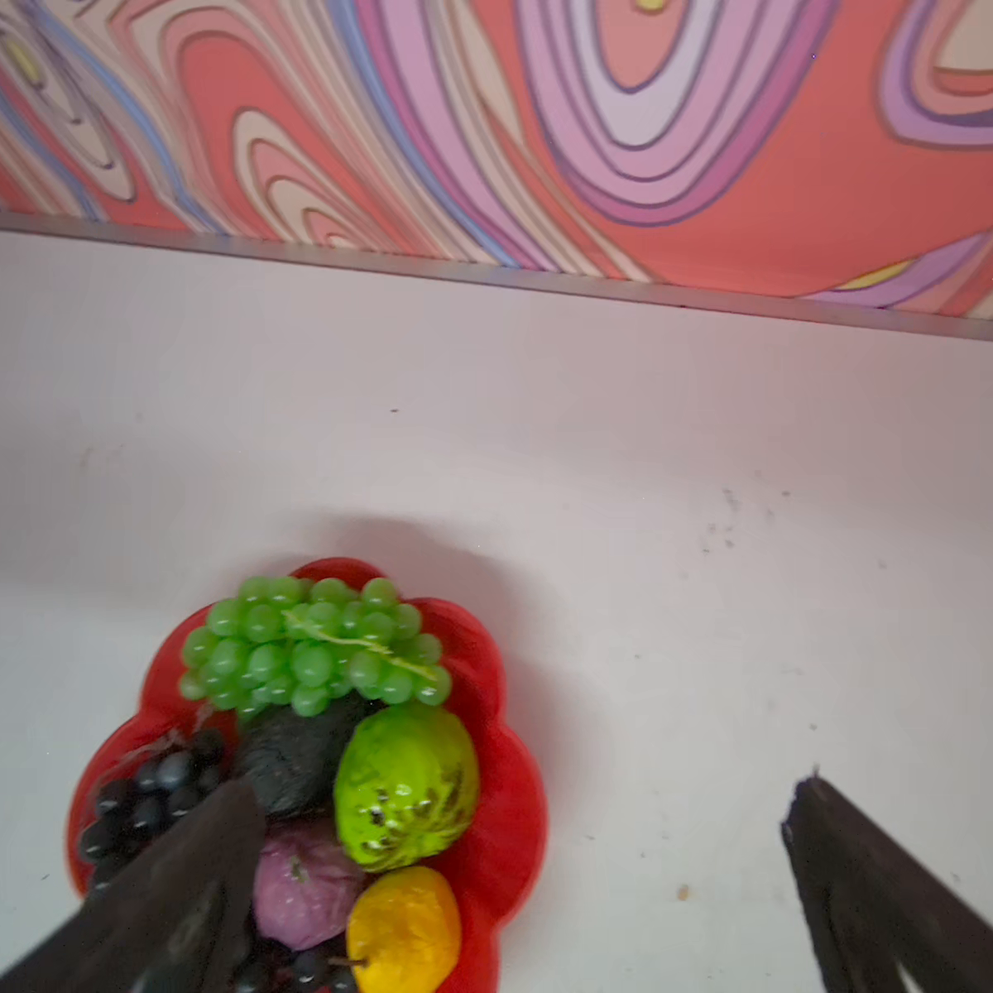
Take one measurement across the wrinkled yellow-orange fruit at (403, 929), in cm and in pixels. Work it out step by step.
Real span: about 5.4 cm
Opposite edges: (347, 929), (460, 929)
Apparent span = 460 - 347 = 113 px
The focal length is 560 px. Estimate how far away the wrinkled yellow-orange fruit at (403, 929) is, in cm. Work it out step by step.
Distance = focal length * real span / apparent span = 560 * 5.4 / 113 = 26.8 cm
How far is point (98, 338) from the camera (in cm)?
49.0
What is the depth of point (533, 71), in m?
0.368
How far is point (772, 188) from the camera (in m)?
0.398
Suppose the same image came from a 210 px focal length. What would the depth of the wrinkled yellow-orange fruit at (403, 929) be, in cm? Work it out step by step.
Distance = focal length * real span / apparent span = 210 * 5.4 / 113 = 10.0 cm
